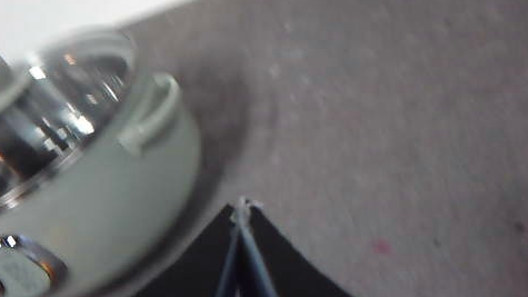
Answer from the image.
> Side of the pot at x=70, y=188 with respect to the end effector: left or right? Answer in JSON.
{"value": "left"}
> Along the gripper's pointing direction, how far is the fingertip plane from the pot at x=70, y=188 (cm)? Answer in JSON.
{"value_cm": 20.7}
